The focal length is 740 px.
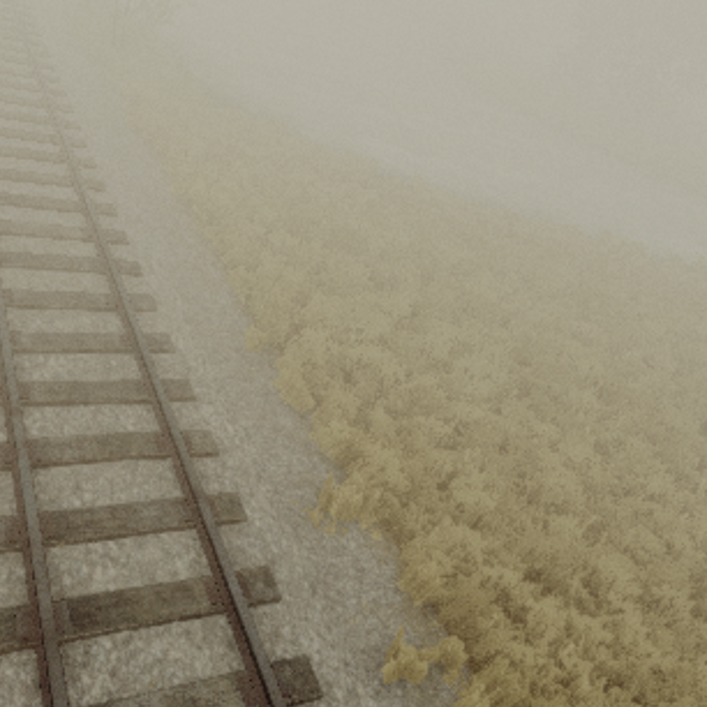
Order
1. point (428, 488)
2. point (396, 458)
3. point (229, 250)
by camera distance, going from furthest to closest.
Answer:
point (229, 250)
point (428, 488)
point (396, 458)

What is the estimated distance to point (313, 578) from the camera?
24.3ft

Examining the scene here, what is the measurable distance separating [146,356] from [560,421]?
663 centimetres

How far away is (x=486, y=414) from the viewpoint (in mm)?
11351

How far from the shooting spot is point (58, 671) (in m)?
5.51

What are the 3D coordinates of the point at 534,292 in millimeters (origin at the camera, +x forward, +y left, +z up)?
(16197, -4009, 1376)

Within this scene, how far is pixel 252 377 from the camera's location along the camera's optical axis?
396 inches

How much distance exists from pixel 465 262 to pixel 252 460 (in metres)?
9.96

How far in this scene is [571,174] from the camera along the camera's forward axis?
30.6 m

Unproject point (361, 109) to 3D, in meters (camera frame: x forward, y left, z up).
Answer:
(28.45, -0.33, 9.49)

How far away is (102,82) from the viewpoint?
63.1ft

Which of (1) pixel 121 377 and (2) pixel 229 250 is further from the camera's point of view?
(2) pixel 229 250

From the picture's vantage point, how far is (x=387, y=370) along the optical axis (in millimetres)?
11195

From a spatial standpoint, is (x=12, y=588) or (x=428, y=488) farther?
(x=428, y=488)

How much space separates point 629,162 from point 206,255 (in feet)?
97.9

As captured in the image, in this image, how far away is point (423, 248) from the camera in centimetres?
1705

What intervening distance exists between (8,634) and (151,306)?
5.37 meters

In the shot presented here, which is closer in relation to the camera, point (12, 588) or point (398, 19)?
point (12, 588)

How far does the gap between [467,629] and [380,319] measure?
19.7 ft

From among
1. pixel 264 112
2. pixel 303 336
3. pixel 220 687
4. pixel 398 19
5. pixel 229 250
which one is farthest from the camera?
pixel 398 19

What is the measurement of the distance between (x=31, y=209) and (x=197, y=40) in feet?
67.3
